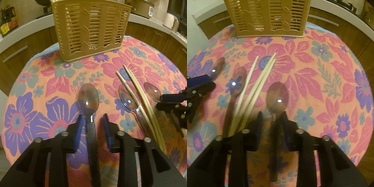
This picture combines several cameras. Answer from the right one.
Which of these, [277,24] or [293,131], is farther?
[277,24]

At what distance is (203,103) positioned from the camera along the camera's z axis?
12.8cm

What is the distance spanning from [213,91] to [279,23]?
0.667ft

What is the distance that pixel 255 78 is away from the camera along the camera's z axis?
0.147 m

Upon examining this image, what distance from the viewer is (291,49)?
17.2cm

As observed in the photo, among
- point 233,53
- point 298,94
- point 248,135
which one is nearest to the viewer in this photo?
point 248,135

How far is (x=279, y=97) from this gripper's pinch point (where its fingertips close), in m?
0.032

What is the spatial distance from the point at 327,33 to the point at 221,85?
1.094ft

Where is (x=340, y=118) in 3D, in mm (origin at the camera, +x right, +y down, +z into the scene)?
(108, 43, 128)

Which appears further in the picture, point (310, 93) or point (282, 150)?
point (310, 93)

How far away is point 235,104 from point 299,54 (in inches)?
6.05

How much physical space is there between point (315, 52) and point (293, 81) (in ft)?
0.307

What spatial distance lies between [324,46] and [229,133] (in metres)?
0.276

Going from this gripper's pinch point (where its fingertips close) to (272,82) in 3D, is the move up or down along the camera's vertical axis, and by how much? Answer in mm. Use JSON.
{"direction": "up", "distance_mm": 55}

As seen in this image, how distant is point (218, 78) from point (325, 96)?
0.679 ft

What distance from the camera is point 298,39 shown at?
185 millimetres

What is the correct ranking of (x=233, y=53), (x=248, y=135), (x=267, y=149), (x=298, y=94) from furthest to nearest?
(x=233, y=53) → (x=298, y=94) → (x=267, y=149) → (x=248, y=135)

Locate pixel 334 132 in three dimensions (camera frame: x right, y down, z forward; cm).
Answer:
(9.4, 6.5, 12.0)

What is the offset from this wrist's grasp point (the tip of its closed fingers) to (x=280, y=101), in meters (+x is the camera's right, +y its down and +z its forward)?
(0.010, -0.025, 0.004)

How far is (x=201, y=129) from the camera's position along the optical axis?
110 millimetres

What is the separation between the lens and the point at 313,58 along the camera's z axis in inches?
6.54

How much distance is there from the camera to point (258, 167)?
9.9 centimetres

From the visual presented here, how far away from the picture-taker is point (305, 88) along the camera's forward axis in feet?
0.471

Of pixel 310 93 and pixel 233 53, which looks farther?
pixel 233 53

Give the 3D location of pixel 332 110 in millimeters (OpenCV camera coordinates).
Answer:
(92, 29, 132)

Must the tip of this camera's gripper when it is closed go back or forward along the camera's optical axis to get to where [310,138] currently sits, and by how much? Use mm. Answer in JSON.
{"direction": "back", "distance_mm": 59}

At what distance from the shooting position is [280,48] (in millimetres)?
171
